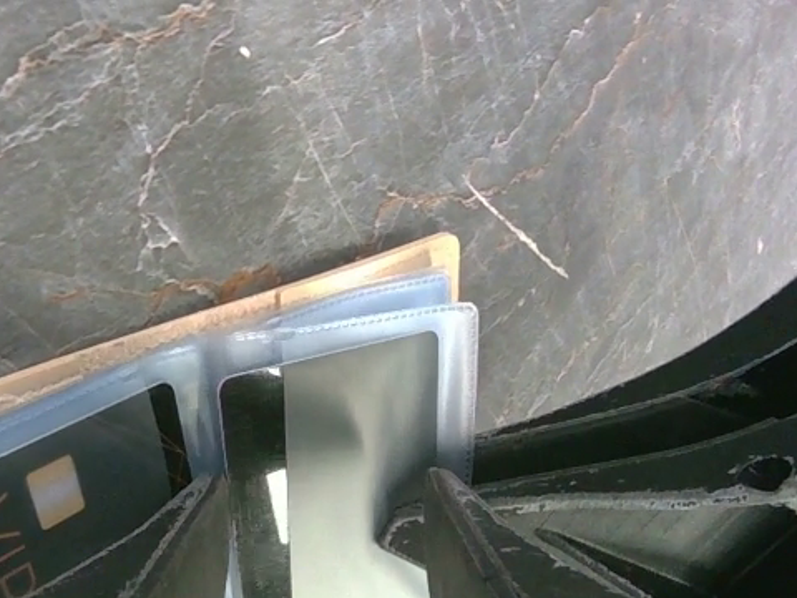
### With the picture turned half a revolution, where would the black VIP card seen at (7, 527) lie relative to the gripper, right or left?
Right.

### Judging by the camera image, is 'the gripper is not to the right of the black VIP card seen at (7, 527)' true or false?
False.

